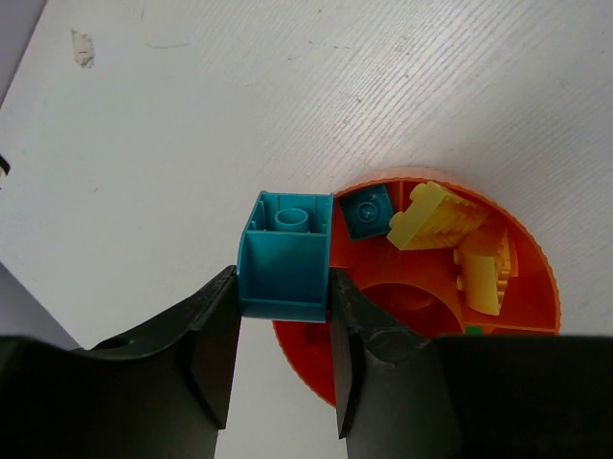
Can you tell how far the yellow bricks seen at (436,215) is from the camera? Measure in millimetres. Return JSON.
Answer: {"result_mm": 171}
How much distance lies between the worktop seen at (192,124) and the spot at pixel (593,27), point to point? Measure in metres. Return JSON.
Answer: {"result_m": 0.278}
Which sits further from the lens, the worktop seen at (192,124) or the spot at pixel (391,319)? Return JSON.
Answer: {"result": "worktop seen at (192,124)"}
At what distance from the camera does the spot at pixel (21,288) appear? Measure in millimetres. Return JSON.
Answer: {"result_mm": 434}
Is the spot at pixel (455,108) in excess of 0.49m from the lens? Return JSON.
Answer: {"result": false}
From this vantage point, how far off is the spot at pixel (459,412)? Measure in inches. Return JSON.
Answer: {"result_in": 1.3}
